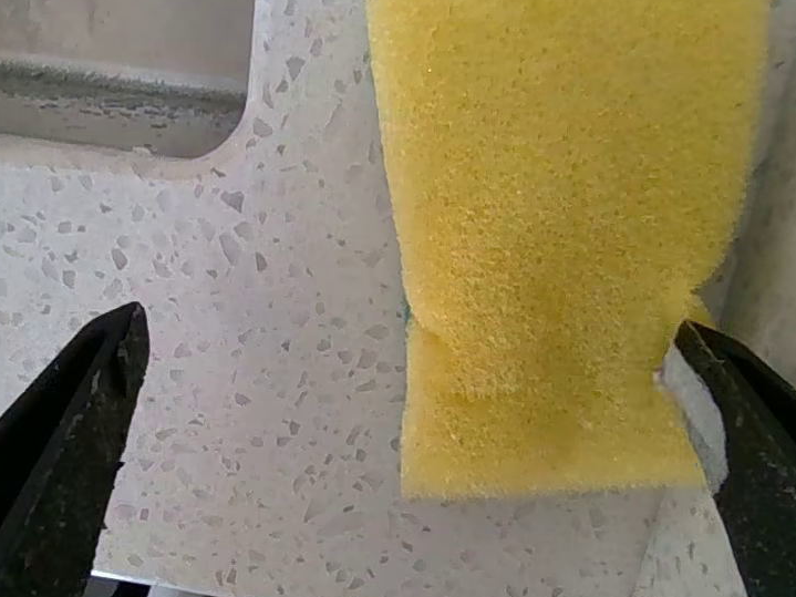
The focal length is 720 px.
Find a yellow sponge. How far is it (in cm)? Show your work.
Pixel: (566, 222)
Edges: (398, 233), (734, 233)
Span in the image = 734 - 398 = 336 px
Real span ≈ 6.3 cm
Depth = focal length × real span / span in the image = 720 × 6.3 / 336 = 13.5 cm
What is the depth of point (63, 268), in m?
0.168
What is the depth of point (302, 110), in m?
0.156
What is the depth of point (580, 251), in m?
0.136
